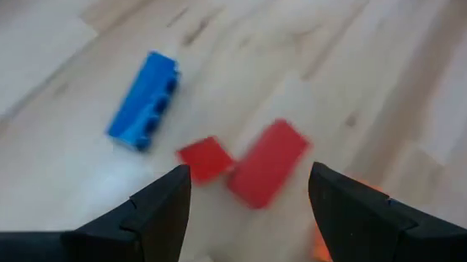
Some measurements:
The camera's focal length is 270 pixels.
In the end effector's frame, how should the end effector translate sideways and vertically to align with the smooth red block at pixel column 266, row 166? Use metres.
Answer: right by 0.02 metres, down by 0.03 metres
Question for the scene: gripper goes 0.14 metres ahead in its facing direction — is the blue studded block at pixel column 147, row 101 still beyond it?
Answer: no
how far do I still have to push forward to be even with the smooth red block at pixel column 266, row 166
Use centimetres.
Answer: 7 centimetres
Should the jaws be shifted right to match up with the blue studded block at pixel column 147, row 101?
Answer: no
